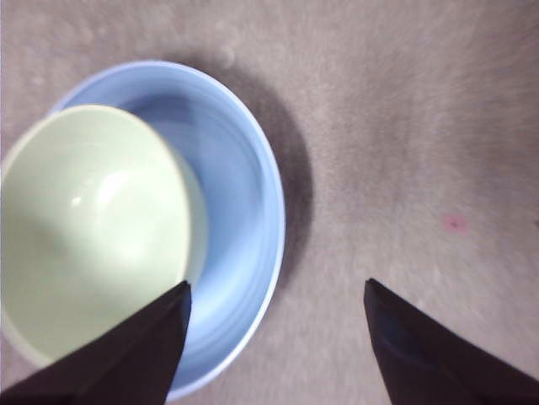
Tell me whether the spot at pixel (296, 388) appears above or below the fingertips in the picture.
below

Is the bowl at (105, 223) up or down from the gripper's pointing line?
down

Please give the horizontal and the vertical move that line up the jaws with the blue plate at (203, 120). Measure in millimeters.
left 48; up 32

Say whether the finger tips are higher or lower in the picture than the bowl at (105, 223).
lower

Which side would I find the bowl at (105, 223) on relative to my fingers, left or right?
left

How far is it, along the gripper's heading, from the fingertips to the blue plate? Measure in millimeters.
146

